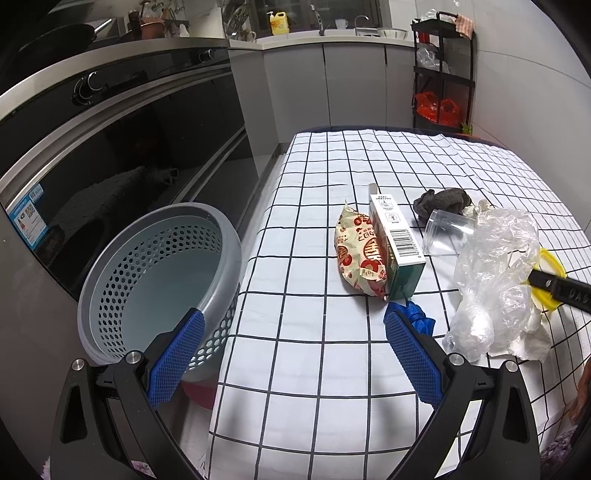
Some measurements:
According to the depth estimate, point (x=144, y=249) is 33.9 cm from the camera.
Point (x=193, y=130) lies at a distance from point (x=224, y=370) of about 61.1 cm.
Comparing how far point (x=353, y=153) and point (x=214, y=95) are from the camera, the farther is point (x=214, y=95).
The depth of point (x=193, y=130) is 53.1 cm.
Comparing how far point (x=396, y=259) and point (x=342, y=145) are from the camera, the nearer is point (x=396, y=259).
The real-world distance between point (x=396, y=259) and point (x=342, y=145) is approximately 36.0 cm.
